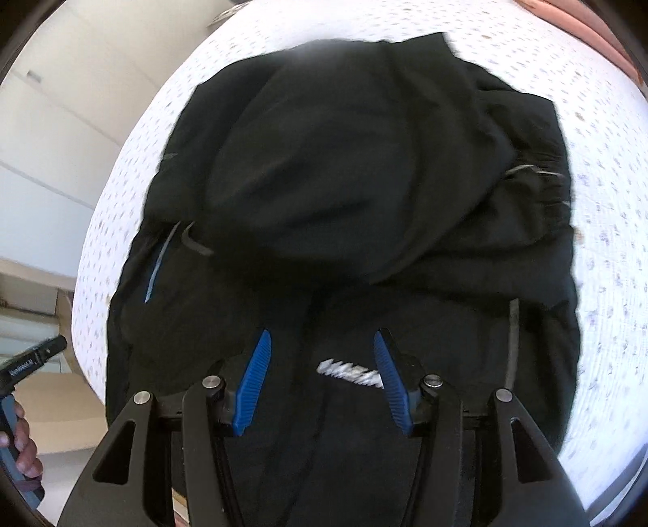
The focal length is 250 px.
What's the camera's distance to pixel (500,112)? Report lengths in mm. 123 mm
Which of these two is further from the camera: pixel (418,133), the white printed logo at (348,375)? The white printed logo at (348,375)
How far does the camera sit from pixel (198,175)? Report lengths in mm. 196 mm
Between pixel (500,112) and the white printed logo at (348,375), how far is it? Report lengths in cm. 23.5 cm
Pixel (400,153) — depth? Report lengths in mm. 135 mm
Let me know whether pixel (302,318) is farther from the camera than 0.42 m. No
